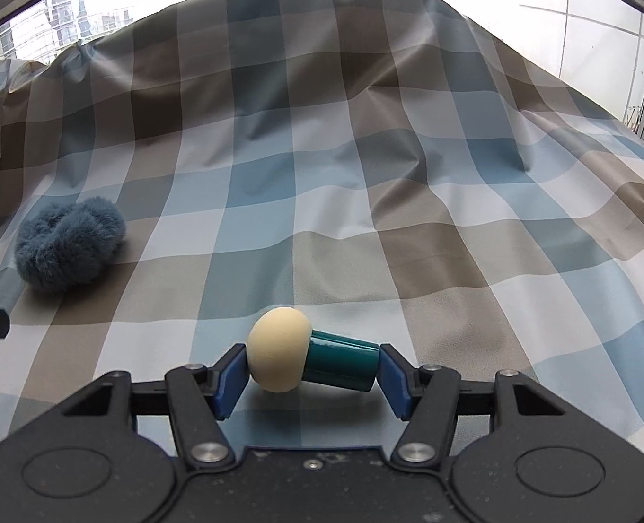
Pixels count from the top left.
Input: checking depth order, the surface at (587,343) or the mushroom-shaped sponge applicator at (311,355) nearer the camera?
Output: mushroom-shaped sponge applicator at (311,355)
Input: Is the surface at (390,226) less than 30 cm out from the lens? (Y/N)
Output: Y
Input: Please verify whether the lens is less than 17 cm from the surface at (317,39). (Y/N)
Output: N
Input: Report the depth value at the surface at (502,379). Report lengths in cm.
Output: 9.0
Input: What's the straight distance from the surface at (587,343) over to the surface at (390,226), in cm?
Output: 16.2
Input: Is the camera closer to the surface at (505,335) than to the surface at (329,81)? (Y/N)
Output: Y
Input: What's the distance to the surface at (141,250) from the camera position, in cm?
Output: 26.0
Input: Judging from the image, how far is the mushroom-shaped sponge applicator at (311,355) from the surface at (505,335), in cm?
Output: 11.7
